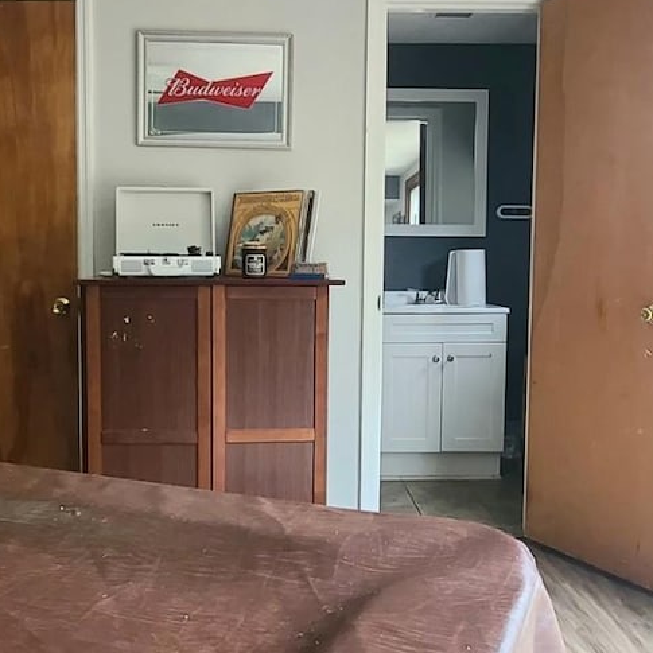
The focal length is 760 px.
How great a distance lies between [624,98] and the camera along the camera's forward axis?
2.59 m

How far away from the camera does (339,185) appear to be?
2893mm

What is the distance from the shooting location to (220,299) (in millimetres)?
2419

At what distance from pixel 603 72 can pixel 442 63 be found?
5.14 ft

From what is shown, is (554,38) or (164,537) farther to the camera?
(554,38)

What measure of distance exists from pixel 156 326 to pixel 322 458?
687mm

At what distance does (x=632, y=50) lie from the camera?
2560 millimetres

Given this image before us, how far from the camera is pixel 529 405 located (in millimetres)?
2976

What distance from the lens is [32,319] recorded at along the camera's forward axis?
112 inches

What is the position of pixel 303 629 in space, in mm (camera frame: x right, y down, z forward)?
(-24, 310, 791)

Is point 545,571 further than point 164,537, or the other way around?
point 545,571

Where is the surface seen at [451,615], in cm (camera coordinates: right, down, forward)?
(12, 29, 78)

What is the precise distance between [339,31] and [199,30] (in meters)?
0.52

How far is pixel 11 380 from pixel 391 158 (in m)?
2.27

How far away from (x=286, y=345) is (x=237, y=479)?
47cm

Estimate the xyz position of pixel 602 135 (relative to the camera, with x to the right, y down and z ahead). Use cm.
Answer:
(94, -65, 265)

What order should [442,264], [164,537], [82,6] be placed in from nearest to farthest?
[164,537] < [82,6] < [442,264]

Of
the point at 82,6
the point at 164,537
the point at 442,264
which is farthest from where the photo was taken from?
the point at 442,264

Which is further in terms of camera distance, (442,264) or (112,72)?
(442,264)

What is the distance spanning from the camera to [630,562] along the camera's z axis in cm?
264

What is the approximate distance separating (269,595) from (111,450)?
67.5 inches

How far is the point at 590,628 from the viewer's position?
235 cm

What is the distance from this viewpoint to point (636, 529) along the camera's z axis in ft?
8.63
